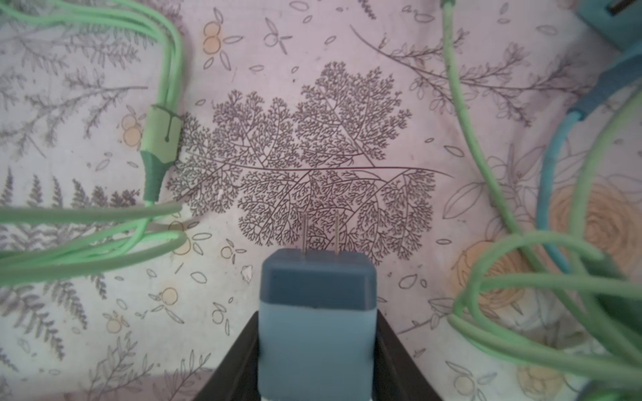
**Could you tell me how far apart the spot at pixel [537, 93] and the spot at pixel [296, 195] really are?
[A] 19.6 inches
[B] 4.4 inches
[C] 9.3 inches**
B

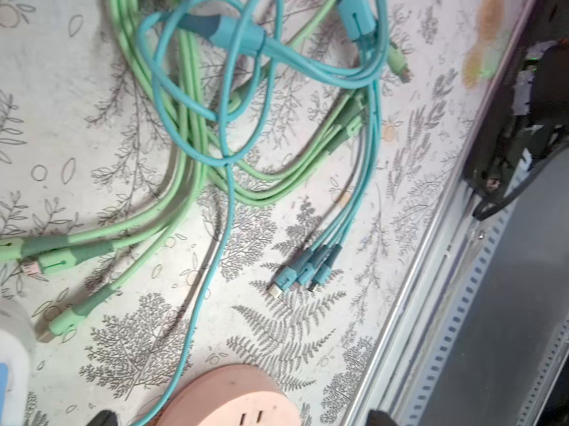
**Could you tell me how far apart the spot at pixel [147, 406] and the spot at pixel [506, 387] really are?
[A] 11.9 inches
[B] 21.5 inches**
B

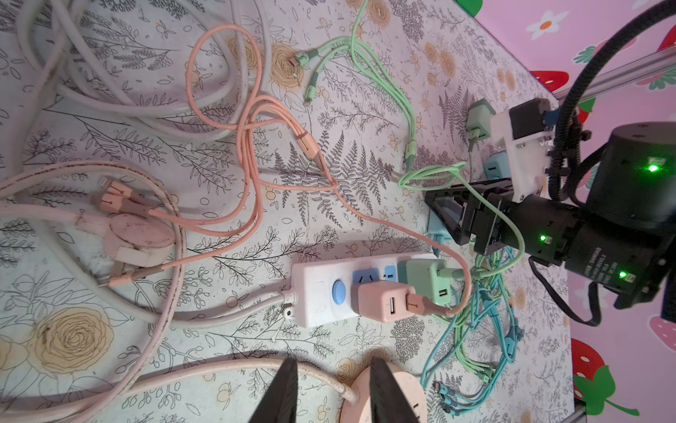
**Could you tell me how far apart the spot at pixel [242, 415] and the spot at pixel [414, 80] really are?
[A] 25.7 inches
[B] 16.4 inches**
B

